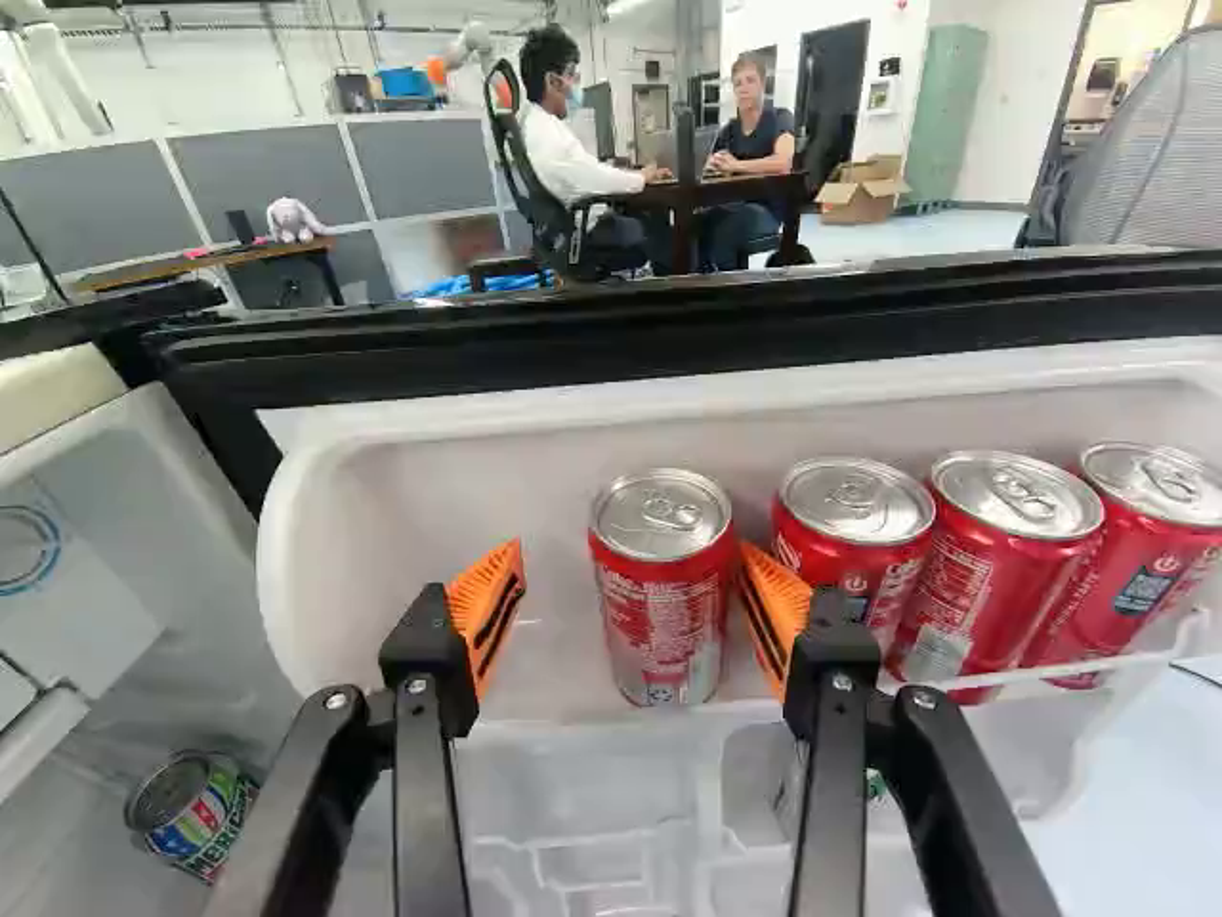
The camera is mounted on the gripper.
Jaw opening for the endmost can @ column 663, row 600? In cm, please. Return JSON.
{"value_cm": 5.3}
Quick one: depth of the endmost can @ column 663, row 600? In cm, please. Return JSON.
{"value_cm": 16.6}
